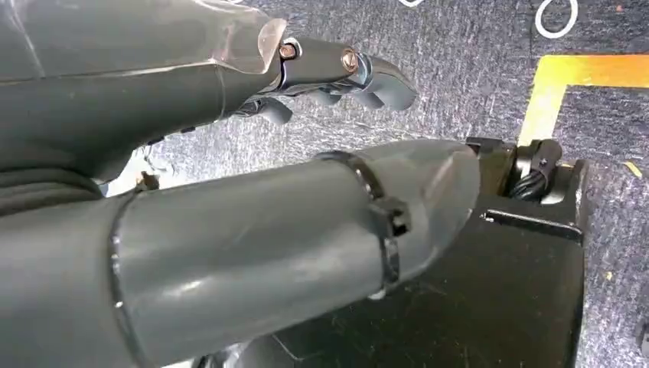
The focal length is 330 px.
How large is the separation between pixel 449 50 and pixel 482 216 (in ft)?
1.660

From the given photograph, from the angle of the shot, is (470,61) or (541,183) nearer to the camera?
(541,183)

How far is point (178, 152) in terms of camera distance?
115.8 cm

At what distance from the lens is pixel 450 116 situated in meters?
0.572

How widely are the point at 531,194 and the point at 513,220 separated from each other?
0.162 ft

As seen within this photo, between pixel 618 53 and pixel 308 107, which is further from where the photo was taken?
pixel 308 107

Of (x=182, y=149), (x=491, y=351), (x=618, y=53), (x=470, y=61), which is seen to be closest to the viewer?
(x=491, y=351)

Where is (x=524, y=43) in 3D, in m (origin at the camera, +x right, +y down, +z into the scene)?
(0.297, -0.216, 0.494)

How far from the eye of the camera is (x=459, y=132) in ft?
1.847

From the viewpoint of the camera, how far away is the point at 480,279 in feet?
0.374

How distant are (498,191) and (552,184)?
0.131ft

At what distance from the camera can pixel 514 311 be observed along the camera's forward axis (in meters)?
0.101

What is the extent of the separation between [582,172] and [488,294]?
0.342 feet

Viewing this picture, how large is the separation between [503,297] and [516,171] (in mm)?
102

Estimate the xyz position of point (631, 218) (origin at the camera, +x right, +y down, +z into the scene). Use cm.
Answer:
(40.2, 4.4, 43.2)

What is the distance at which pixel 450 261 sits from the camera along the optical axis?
0.406 ft

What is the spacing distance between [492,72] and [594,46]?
0.129 meters

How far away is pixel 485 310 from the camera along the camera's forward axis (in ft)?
0.339

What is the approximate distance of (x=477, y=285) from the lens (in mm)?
112

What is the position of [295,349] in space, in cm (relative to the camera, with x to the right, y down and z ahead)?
(-1.1, 5.3, 10.6)

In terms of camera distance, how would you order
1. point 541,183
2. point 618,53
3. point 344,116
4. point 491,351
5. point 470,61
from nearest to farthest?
point 491,351, point 541,183, point 618,53, point 470,61, point 344,116

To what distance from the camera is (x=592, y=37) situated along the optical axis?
0.445m

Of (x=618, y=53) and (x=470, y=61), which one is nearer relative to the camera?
(x=618, y=53)
